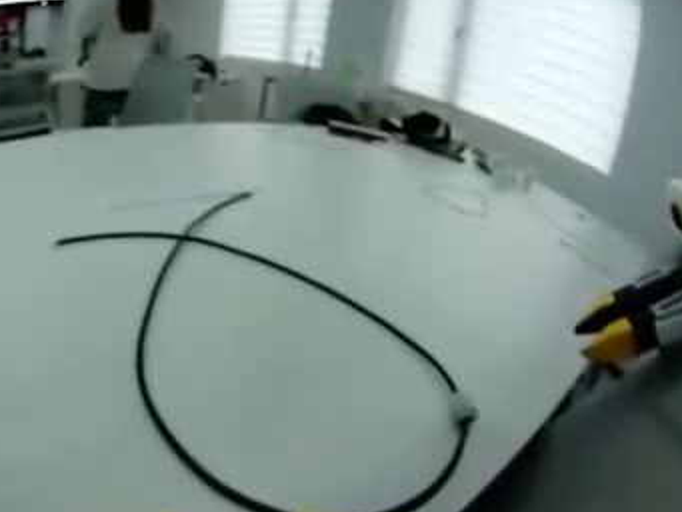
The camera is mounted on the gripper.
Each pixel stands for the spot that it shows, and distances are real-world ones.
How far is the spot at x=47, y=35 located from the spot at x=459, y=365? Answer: roughly 7.38 m
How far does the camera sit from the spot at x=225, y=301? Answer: 0.42 m, roughly.
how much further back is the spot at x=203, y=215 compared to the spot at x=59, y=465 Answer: 0.39 m behind.
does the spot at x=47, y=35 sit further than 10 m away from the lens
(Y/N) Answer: N
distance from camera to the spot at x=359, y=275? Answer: The depth is 0.54 m.
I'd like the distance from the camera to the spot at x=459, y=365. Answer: Roughly 0.42 m.
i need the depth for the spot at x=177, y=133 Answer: Maybe 1.06 m.
